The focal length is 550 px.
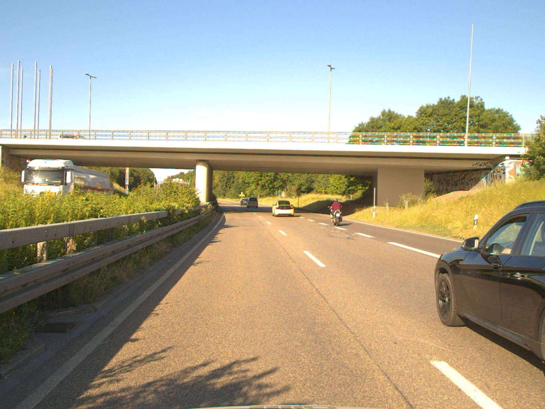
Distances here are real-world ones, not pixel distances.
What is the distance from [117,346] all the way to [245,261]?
819cm

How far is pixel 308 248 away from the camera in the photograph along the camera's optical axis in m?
17.7

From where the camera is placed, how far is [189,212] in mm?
24483

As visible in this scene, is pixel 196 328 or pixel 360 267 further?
pixel 360 267

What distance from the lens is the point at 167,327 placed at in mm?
6611

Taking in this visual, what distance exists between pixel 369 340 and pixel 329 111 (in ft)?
202

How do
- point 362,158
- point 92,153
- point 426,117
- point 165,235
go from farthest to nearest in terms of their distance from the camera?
point 426,117
point 92,153
point 362,158
point 165,235

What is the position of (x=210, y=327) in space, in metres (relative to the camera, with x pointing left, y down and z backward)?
(0.75, 1.42, -6.63)

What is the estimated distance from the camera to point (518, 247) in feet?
17.3

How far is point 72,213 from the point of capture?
916 centimetres

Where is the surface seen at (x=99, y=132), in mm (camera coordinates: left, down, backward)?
(18428, -7365, -58372)

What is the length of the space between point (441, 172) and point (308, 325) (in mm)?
54742

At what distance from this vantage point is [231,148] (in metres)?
53.8

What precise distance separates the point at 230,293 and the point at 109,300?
201cm

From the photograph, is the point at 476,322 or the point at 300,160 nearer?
the point at 476,322

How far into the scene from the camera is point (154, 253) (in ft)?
43.8

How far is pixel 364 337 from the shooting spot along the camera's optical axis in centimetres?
620

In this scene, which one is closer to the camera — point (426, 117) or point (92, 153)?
point (92, 153)

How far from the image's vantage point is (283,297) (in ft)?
28.7

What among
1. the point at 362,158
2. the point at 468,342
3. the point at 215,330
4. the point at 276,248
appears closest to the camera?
the point at 468,342

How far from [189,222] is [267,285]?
44.1 feet

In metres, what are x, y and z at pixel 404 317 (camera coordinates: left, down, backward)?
(-1.75, 1.42, -7.35)

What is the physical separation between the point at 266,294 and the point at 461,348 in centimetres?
372
